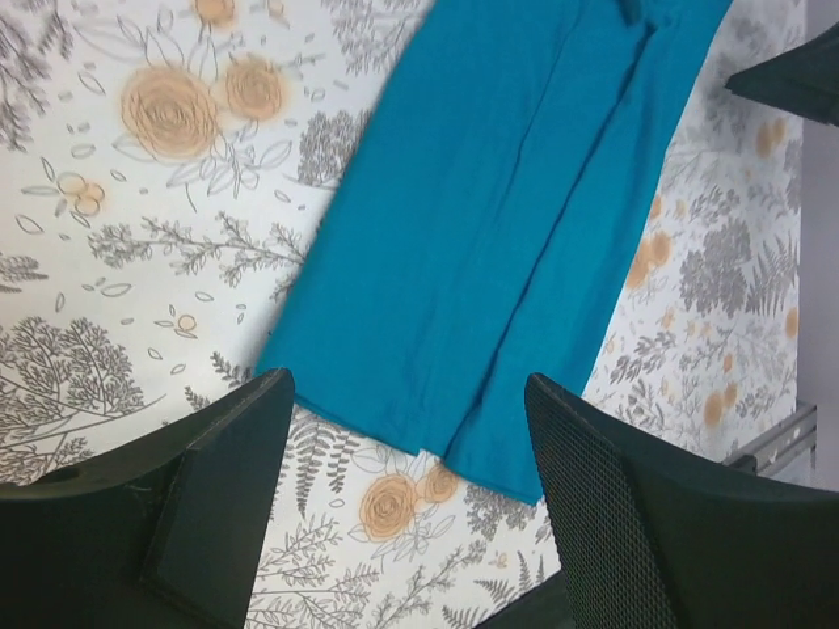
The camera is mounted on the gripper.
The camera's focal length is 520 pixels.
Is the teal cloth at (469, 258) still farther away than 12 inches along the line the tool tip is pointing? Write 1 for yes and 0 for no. 0
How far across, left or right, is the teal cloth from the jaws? Right 1.5 inches.
